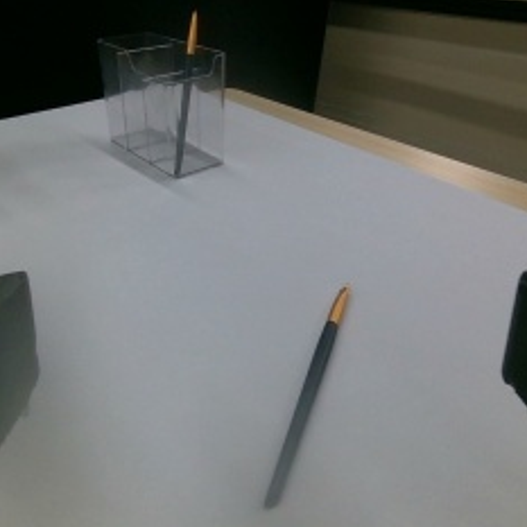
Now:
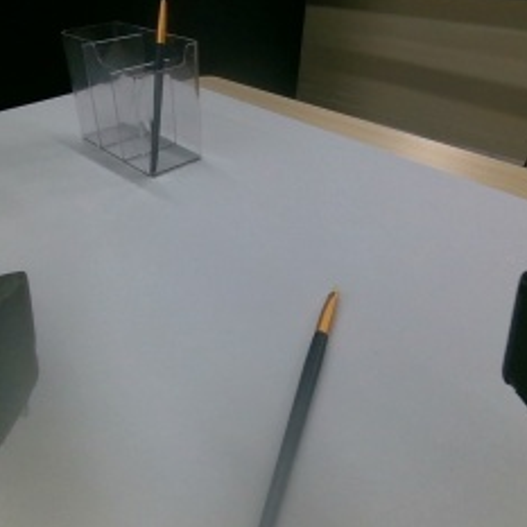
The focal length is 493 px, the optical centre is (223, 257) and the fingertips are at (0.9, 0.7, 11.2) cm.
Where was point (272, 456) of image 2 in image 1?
[273, 454]
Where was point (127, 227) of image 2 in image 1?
[152, 223]
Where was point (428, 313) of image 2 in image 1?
[434, 313]
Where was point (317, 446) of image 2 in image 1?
[318, 445]
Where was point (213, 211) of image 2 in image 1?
[233, 212]
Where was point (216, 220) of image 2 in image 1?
[235, 221]
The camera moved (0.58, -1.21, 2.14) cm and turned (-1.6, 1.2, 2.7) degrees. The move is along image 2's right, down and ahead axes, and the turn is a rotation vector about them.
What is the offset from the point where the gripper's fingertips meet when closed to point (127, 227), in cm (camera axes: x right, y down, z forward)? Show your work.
Same point in image 1: (152, 223)
Lens distortion: small
Corrected for the turn = (152, 223) rotated by (1.6, -1.2, -2.7) degrees = (139, 213)
Shift in y = 213 - 227 = -14 px
Pixels from centre = 213 - 257 = -44 px
Depth = (focal length * move down - pixels from centre * move ahead) / shift = (493 * (-1.21) - (-44) * 2.14) / (-14) = (-596.53 - (-94.16)) / (-14) = -502.37 / (-14) = 35.9 cm
Right of the camera = (x - centre x) * depth / focal length = (127 - 223) * 35.9 / 493 = -7.0 cm
Down from the camera = (y - centre y) * depth / focal length = (227 - 257) * 35.9 / 493 = -2.2 cm
Offset = (right, down, depth) - fingertips = (-7.0, -2.2, 35.9) - (0.9, 0.7, 11.2) = (-7.9, -2.9, 24.7) cm
If I closed now, would that point be between the fingertips? no
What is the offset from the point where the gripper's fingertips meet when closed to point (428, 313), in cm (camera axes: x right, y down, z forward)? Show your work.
Same point in image 1: (434, 313)
Lens distortion: small
Corrected for the turn = (434, 313) rotated by (1.6, -1.2, -2.7) degrees = (423, 289)
Shift in y = 289 - 313 = -24 px
Pixels from centre = 289 - 257 = 32 px
Depth = (focal length * move down - pixels from centre * move ahead) / shift = (493 * (-1.21) - 32 * 2.14) / (-24) = (-596.53 - 68.48) / (-24) = -665.01 / (-24) = 27.7 cm
Right of the camera = (x - centre x) * depth / focal length = (428 - 223) * 27.7 / 493 = 11.5 cm
Down from the camera = (y - centre y) * depth / focal length = (313 - 257) * 27.7 / 493 = 3.1 cm
Offset = (right, down, depth) - fingertips = (11.5, 3.1, 27.7) - (0.9, 0.7, 11.2) = (10.6, 2.4, 16.5) cm
If I closed now, would that point be between the fingertips? no
